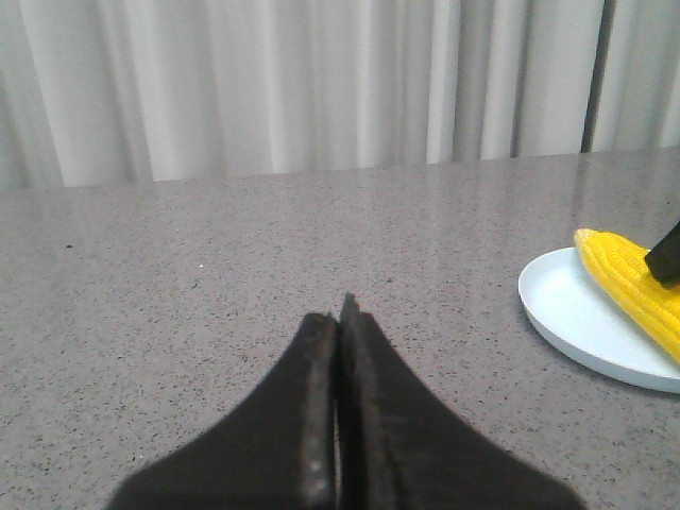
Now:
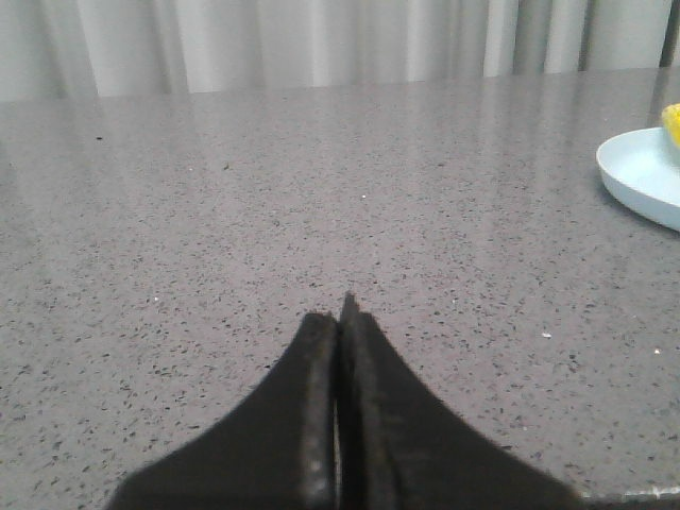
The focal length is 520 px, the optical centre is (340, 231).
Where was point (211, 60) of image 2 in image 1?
[175, 150]
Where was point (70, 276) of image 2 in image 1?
[59, 427]
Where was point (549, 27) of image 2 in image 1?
[484, 120]
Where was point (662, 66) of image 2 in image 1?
[583, 152]
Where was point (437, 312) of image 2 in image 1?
hidden
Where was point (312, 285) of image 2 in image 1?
hidden
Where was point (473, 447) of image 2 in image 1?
on the gripper
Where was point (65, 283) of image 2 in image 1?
[55, 435]
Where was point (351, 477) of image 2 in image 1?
on the gripper
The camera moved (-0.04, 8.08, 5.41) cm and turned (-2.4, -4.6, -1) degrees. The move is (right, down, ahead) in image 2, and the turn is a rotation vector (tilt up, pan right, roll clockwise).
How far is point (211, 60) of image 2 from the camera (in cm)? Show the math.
Match in image 1: (175, 150)
Lens distortion: small
Corrected for the turn = (175, 150) rotated by (2.4, 4.6, 1) degrees = (220, 127)
Disparity in y = 127 - 60 = 67 px
Pixels from centre = 127 - 231 = -104 px
Depth = (focal length * move down - pixels from centre * move ahead) / disparity = (520 * 8.08 - (-104) * 5.41) / 67 = (4201.6 - (-562.64)) / 67 = 4764.24 / 67 = 71.1 cm
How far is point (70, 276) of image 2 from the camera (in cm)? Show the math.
Match in image 1: (59, 427)
Lens distortion: small
Corrected for the turn = (59, 427) rotated by (2.4, 4.6, 1) degrees = (111, 391)
Disparity in y = 391 - 276 = 115 px
Pixels from centre = 391 - 231 = 160 px
Depth = (focal length * move down - pixels from centre * move ahead) / disparity = (520 * 8.08 - 160 * 5.41) / 115 = (4201.6 - 865.6) / 115 = 3336 / 115 = 29.0 cm
